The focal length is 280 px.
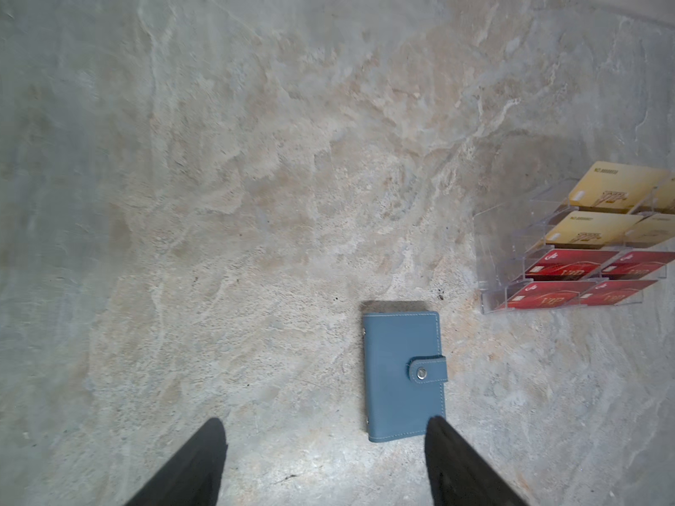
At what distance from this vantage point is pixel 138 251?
223 mm

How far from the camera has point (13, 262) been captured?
0.197m

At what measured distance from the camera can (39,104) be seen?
0.220m

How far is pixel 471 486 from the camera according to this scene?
0.063 metres

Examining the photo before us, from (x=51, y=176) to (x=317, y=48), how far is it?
263 mm

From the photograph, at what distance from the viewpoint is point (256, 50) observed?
28.3 centimetres

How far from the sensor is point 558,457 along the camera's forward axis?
31.2 cm

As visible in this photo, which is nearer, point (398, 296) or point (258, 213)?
point (258, 213)

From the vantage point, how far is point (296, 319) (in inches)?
9.91

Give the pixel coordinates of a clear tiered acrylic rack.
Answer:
[501,266]

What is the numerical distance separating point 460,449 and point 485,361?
0.883 ft

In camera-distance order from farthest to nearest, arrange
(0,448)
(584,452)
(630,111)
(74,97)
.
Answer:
(630,111) > (584,452) > (74,97) > (0,448)

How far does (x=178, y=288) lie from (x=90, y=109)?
0.157m

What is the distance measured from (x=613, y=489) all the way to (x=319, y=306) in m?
0.403

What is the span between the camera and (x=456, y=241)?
317mm

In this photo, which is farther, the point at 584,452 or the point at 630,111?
the point at 630,111

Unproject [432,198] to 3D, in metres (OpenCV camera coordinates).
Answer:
(0.102, -0.054, 0.317)

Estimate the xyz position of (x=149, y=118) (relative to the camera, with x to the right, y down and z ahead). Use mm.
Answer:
(-163, -108, 243)
